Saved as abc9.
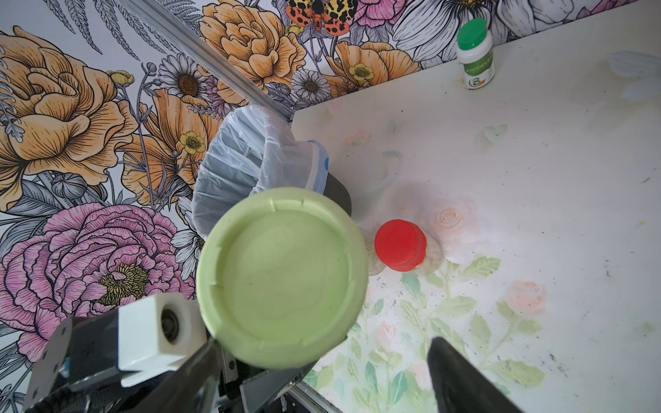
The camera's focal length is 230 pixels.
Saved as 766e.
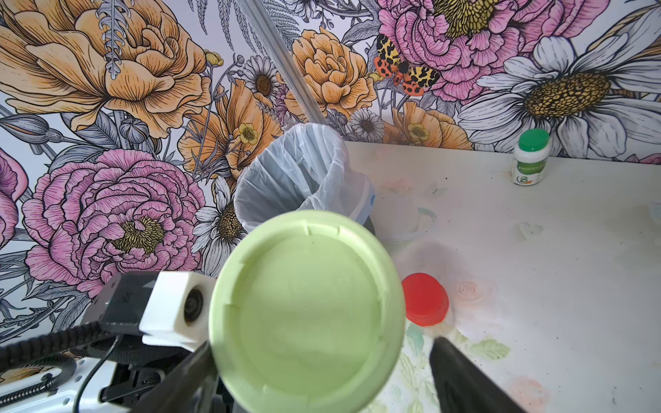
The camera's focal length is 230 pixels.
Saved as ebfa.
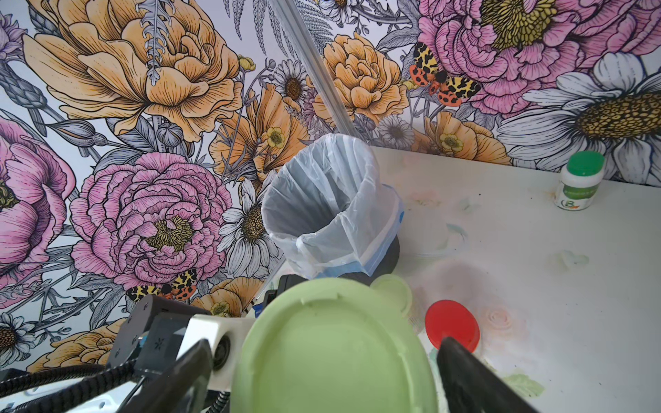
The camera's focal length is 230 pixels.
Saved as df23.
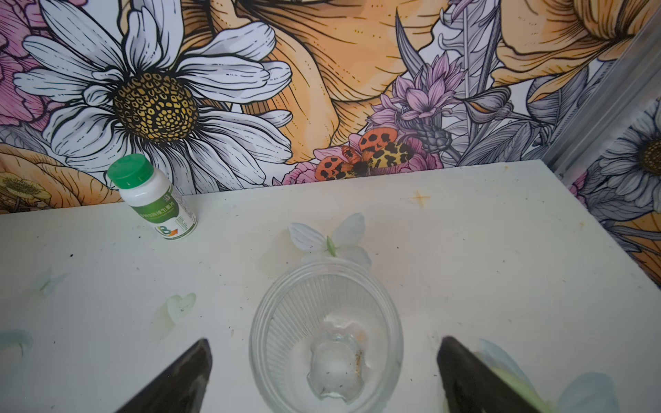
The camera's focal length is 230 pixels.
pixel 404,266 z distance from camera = 0.272 m
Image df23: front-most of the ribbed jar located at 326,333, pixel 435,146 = The ribbed jar located at 326,333
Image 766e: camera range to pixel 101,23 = 0.437 m
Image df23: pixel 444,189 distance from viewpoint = 0.335 m
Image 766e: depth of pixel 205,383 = 0.081 m
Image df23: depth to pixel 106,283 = 0.290 m
